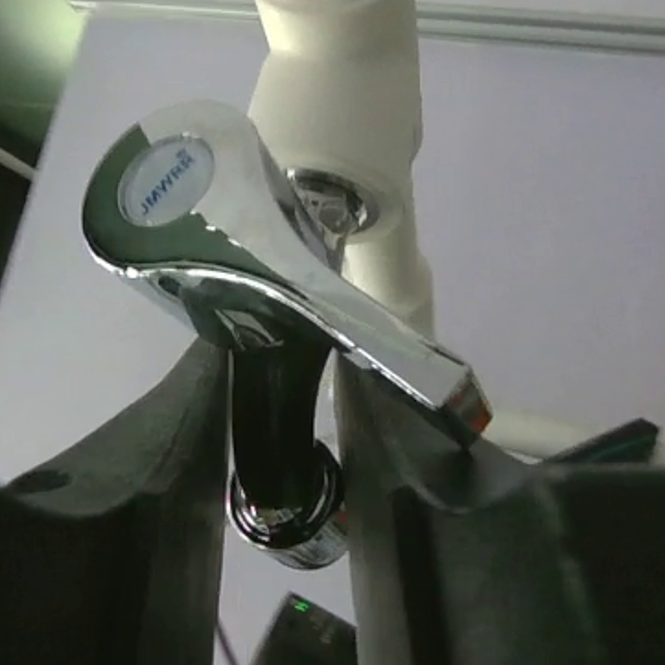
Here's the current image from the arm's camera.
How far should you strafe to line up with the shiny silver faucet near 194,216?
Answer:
Approximately 12 millimeters to the left.
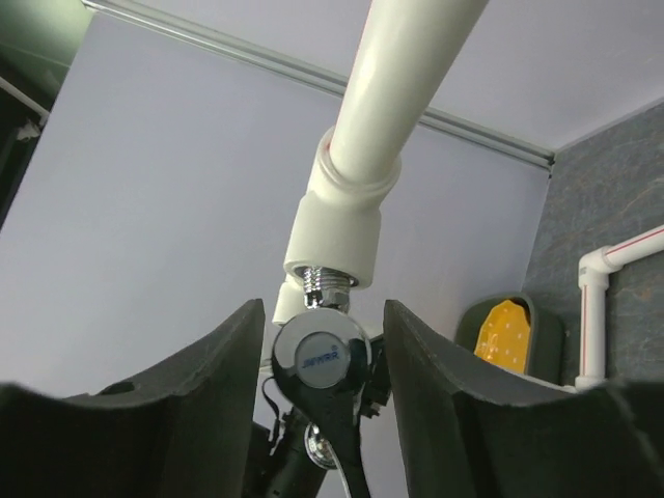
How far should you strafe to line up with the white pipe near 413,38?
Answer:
Approximately 22 millimeters to the right.
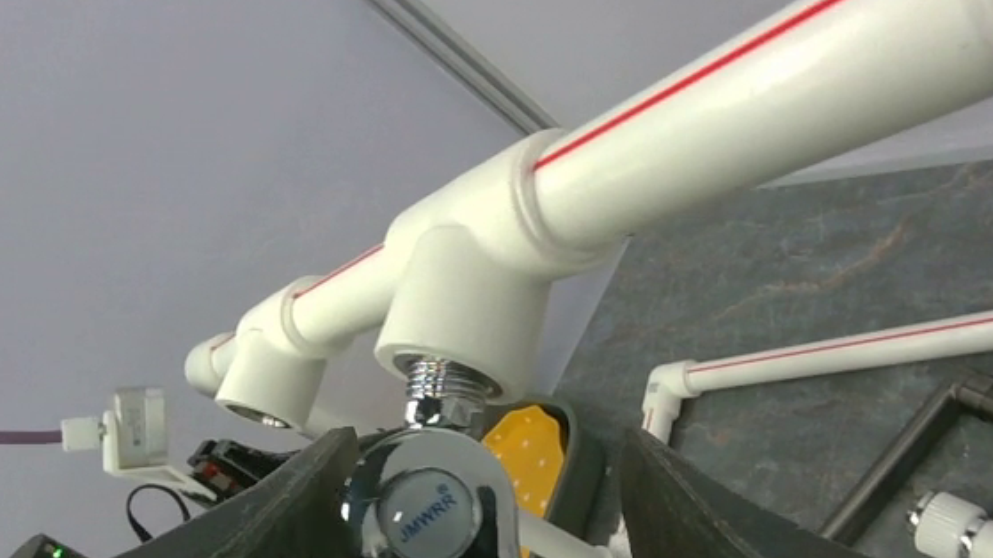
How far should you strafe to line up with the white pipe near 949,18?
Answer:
Approximately 59 millimeters to the right.
